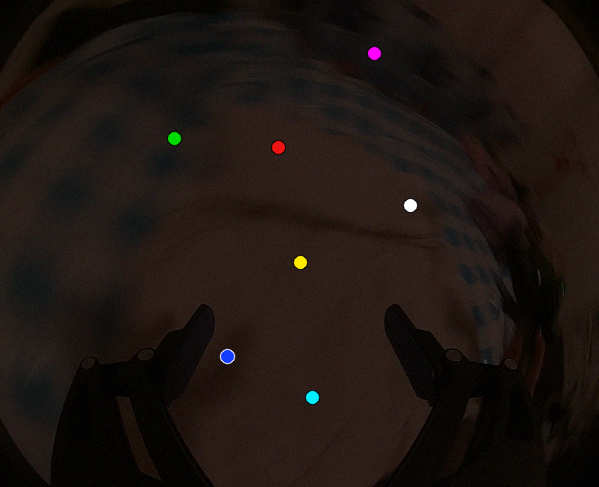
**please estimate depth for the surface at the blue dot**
about 0.192m

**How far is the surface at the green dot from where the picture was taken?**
about 0.287m

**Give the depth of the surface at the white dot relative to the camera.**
about 0.446m

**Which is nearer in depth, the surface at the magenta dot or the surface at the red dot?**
the surface at the red dot

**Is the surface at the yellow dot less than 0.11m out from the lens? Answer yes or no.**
no

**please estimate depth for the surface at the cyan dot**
about 0.204m

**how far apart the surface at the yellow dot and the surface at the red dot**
about 0.209m

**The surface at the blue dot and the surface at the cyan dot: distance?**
about 0.100m

